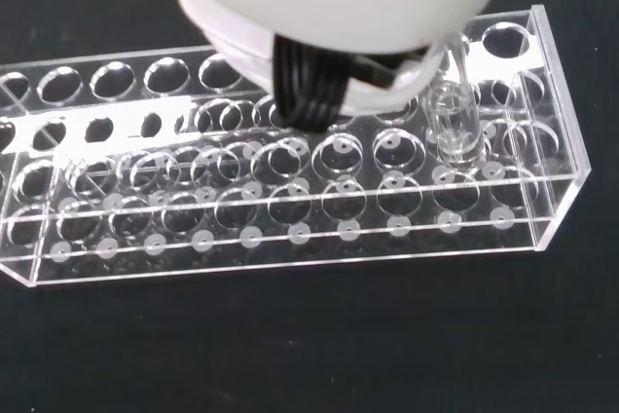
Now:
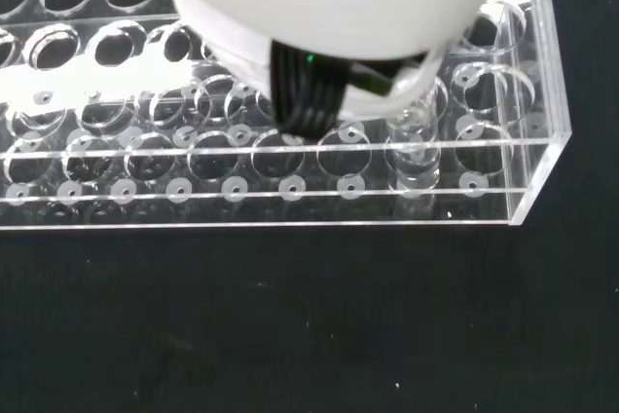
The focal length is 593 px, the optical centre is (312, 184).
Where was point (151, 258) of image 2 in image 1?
[181, 300]
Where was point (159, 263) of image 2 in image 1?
[188, 304]
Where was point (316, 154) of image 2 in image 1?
[321, 201]
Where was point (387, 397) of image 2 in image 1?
out of view
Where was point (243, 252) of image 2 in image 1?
[262, 290]
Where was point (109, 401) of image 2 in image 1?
out of view
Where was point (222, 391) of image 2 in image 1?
out of view
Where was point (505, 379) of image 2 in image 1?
out of view
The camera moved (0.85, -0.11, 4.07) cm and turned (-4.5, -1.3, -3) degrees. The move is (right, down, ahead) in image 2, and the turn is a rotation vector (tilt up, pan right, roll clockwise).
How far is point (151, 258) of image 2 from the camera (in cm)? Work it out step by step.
Match in image 1: (181, 300)
Lens distortion: small
With the camera's turn undone = (181, 300) rotated by (4.5, 1.3, 3) degrees = (192, 245)
Shift in x = 192 - 151 = 41 px
Pixels from centre = 192 - 312 = -120 px
Depth = (focal length · move right - pixels from centre · move ahead) / shift = (593 · 0.85 - (-120) · 4.07) / 41 = (504.05 - (-488.4)) / 41 = 992.45 / 41 = 24.2 cm
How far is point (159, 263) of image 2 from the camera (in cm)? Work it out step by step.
Match in image 1: (188, 304)
Lens distortion: small
With the camera's turn undone = (188, 304) rotated by (4.5, 1.3, 3) degrees = (199, 250)
Shift in x = 199 - 159 = 40 px
Pixels from centre = 199 - 312 = -113 px
Depth = (focal length · move right - pixels from centre · move ahead) / shift = (593 · 0.85 - (-113) · 4.07) / 40 = (504.05 - (-459.91)) / 40 = 963.96 / 40 = 24.1 cm
